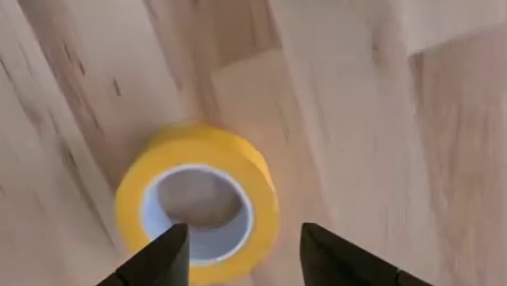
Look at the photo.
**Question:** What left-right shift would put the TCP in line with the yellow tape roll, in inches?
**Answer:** 0.7 inches to the left.

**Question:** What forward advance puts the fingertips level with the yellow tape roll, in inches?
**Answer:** 1.1 inches.

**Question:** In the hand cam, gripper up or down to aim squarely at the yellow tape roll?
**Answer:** Up.

